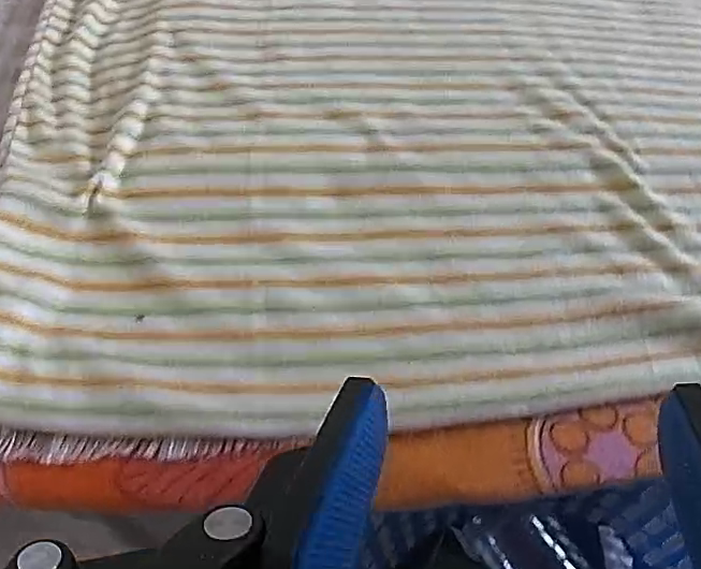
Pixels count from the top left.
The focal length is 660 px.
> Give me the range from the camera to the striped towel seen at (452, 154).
24.3 centimeters
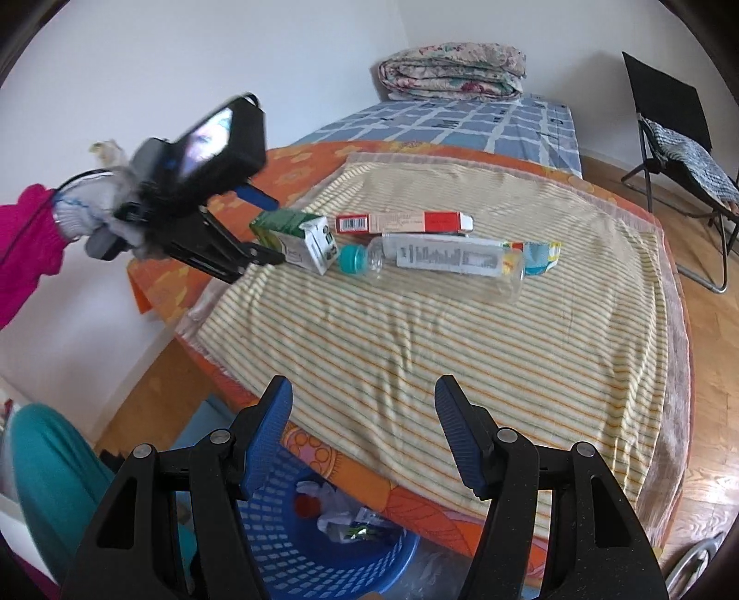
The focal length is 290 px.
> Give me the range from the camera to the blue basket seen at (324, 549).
33.8 centimeters
